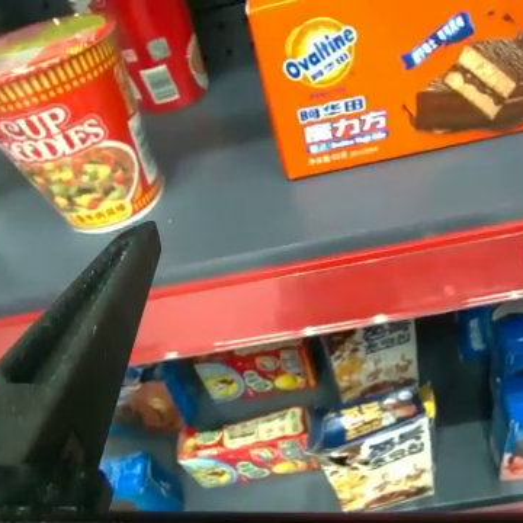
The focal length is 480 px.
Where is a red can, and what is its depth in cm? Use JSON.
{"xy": [39, 82], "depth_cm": 22.8}
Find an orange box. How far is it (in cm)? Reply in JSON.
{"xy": [398, 79], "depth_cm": 26.3}
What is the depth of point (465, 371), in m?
0.64
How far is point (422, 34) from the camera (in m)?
0.25
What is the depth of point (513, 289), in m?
0.25
